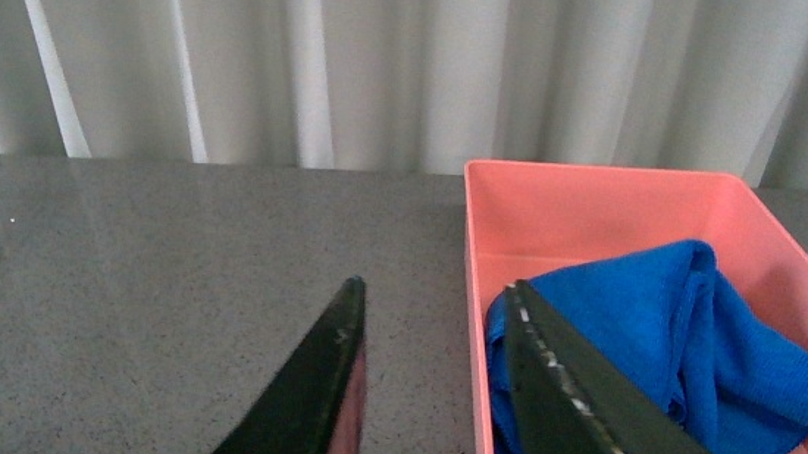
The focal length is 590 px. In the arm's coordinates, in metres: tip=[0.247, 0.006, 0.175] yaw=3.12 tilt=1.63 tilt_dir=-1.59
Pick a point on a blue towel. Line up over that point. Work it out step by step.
Blue towel: pixel (669, 350)
Going straight down, the gripper lands: below the image
Error right in the image ≈ 0.177 m
Error up in the image ≈ 0.201 m
Image right, in the arm's axes = (cos(yaw), sin(yaw)) = (cos(3.12), sin(3.12)) = (-1.000, 0.022)
Image up, in the arm's axes = (-sin(yaw), cos(yaw)) = (-0.022, -1.000)
Move = error right * image right + error up * image up = 0.177 * (-1.000, 0.022) + 0.201 * (-0.022, -1.000) = (-0.181, -0.197) m
Target = tip + move = (0.247, 0.006) + (-0.181, -0.197) = (0.066, -0.191) m
Distance to move = sqrt((-0.181)^2 + (-0.197)^2) = 0.268 m
Lined up before the move (within 0.02 m)? 0.268 >= 0.02, so no
